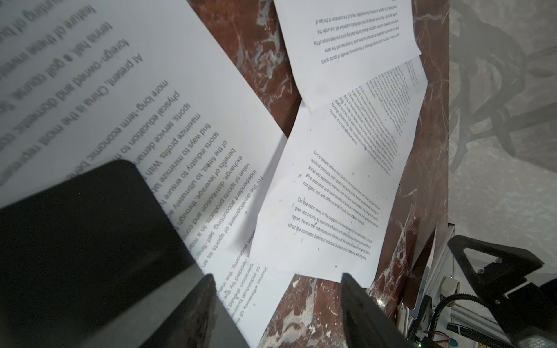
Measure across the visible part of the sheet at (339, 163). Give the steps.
Actual size: about 17.4 cm
Edge pixels: (308, 275), (362, 84)
Size in pixels = sqrt((362 - 308)^2 + (275 - 84)^2) = 198 px
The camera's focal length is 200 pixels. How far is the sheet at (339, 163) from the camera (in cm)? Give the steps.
Distance = focal length * actual size / size in pixels = 200 * 17.4 / 198 = 17.6 cm
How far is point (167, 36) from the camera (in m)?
0.089
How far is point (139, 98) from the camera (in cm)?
8.5
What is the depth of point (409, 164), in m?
0.289
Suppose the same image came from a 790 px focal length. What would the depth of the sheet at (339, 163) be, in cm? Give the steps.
Distance = focal length * actual size / size in pixels = 790 * 17.4 / 198 = 69.4 cm
